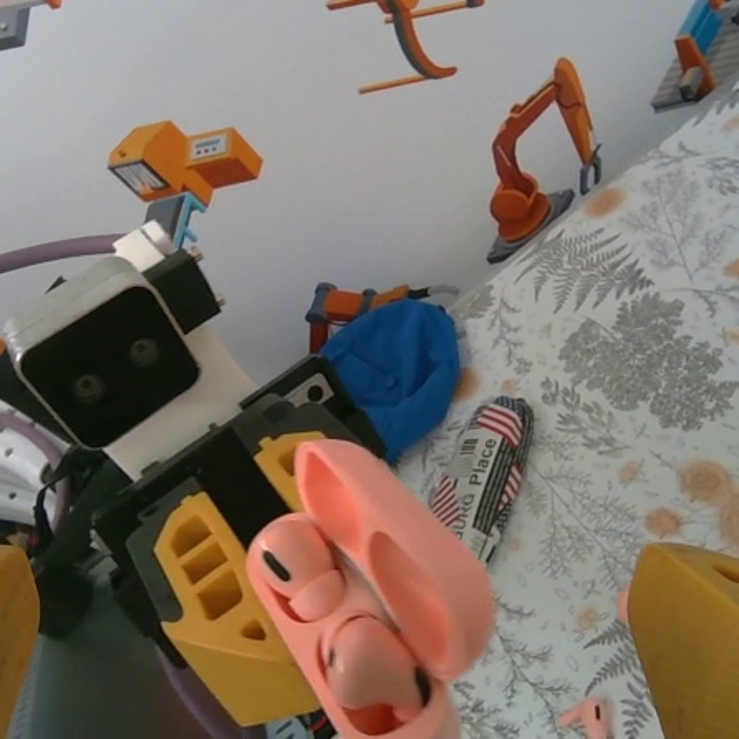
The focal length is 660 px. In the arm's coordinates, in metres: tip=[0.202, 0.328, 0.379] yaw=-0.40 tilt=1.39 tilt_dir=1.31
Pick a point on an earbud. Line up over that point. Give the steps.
Earbud: at (292, 552)
Going straight down, the gripper lands at: (444, 656)
Gap right in the picture ≈ -0.029 m
Gap up in the picture ≈ 0.027 m
Picture right, in the arm's axes = (cos(yaw), sin(yaw)) = (cos(-0.40), sin(-0.40)) = (0.921, -0.389)
Picture up, in the arm's axes = (-sin(yaw), cos(yaw)) = (0.389, 0.921)
Move = gap right × picture right + gap up × picture up = -0.029 × (0.921, -0.389) + 0.027 × (0.389, 0.921) = (-0.016, 0.036) m
Target = tip + move = (0.202, 0.328) + (-0.016, 0.036) = (0.186, 0.364) m
Distance to move = √((-0.016)² + 0.036²) = 0.039 m
Lined up already (within 0.02 m)? 0.039 ≥ 0.02, so no
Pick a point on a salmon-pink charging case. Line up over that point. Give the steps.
Salmon-pink charging case: at (411, 577)
Going straight down, the gripper lands at: (444, 656)
Gap right in the picture ≈ -0.002 m
Gap up in the picture ≈ 0.013 m
Picture right, in the arm's axes = (cos(yaw), sin(yaw)) = (cos(-0.40), sin(-0.40)) = (0.921, -0.389)
Picture up, in the arm's axes = (-sin(yaw), cos(yaw)) = (0.389, 0.921)
Move = gap right × picture right + gap up × picture up = -0.002 × (0.921, -0.389) + 0.013 × (0.389, 0.921) = (0.003, 0.013) m
Target = tip + move = (0.202, 0.328) + (0.003, 0.013) = (0.205, 0.341) m
Distance to move = √(0.003² + 0.013²) = 0.013 m
Lined up already (within 0.02 m)? 0.013 < 0.02, so yes
